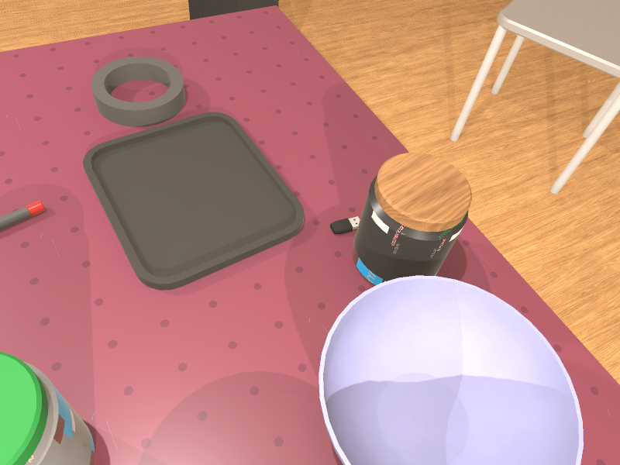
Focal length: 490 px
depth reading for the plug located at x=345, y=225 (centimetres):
50.0
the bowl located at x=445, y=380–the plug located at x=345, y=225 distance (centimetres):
17.6
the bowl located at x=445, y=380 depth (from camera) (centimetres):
41.2
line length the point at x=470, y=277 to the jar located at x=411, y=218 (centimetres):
14.2
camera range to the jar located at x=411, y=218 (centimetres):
38.4
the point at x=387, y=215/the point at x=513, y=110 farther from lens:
point at x=513, y=110
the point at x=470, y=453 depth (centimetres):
37.7
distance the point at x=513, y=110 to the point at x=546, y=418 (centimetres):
177.6
